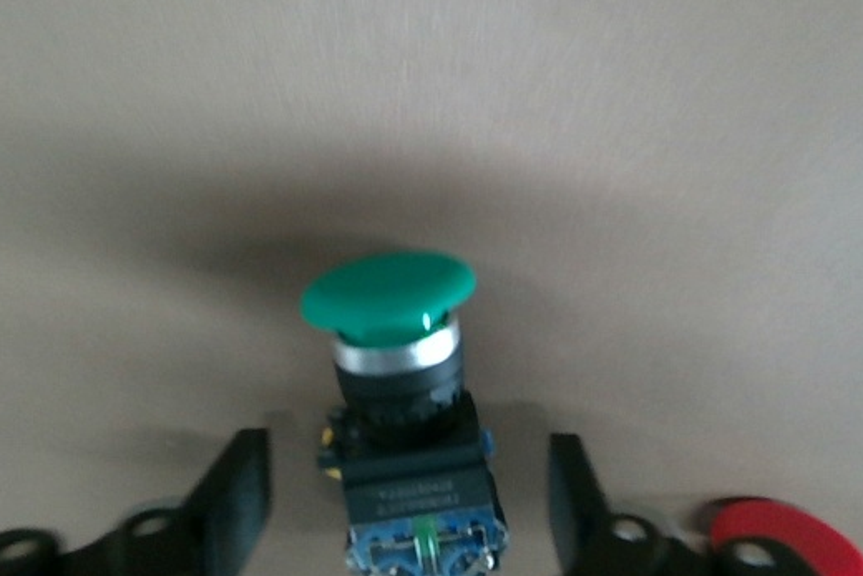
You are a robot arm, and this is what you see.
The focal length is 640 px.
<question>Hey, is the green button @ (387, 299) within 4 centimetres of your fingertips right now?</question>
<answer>no</answer>
